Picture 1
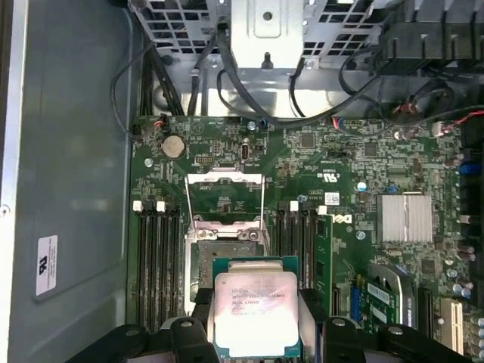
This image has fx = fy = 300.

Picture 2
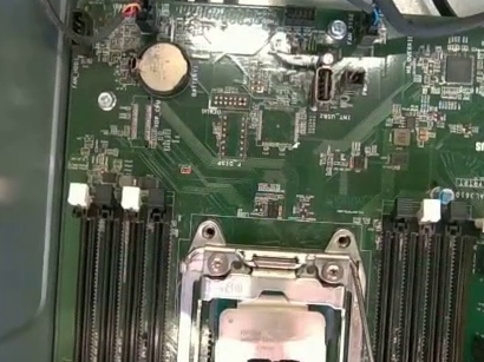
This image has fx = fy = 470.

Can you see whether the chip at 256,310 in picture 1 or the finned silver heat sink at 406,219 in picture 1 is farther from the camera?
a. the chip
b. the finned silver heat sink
b
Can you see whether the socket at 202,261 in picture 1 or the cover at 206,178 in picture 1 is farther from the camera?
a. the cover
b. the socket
b
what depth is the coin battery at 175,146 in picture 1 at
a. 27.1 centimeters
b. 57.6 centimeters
a
